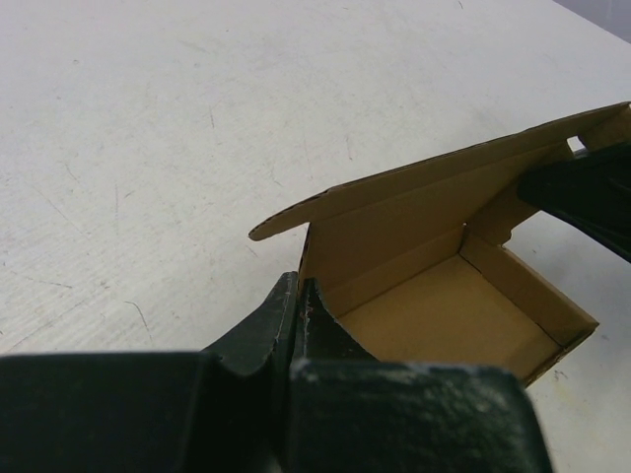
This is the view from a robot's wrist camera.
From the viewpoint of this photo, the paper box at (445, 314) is 8.5 inches away.
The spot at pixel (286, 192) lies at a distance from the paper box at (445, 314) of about 4.8 inches.
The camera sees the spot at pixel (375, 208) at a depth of 5.2 inches.
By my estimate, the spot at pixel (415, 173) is 4.9 inches from the camera.
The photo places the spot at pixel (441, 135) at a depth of 11.9 inches.
